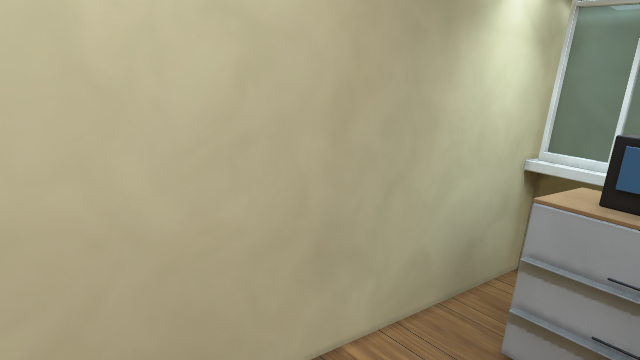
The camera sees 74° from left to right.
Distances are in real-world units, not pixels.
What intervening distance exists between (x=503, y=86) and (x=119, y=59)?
2.009 m

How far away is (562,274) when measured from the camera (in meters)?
1.741

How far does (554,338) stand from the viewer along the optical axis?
6.013ft

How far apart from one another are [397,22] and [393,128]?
0.429m

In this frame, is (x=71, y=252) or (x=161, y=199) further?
(x=161, y=199)

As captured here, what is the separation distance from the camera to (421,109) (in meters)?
1.934

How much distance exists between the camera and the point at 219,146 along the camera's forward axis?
1318mm

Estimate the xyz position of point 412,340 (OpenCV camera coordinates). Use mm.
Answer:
(447, 776, 2059)

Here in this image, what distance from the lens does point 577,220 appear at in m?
1.734

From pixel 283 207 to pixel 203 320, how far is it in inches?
18.39

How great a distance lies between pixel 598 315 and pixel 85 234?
1.866 metres

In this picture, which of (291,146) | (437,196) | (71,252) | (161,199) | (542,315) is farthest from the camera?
(437,196)

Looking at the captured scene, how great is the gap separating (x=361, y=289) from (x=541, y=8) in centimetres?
189.9

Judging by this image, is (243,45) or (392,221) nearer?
(243,45)

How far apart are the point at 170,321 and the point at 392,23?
1.353 m

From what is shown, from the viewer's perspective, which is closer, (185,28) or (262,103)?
(185,28)

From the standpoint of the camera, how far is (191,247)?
1336mm

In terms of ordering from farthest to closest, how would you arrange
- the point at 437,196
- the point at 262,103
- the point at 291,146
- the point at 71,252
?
the point at 437,196
the point at 291,146
the point at 262,103
the point at 71,252

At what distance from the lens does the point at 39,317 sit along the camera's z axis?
1.098 meters

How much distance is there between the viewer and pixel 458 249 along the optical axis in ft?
8.090

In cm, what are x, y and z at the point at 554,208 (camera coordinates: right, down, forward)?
(99.2, 12.1, 180.1)

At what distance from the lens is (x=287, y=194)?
1539 mm

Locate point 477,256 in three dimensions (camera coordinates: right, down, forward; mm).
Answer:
(979, 475, 2646)
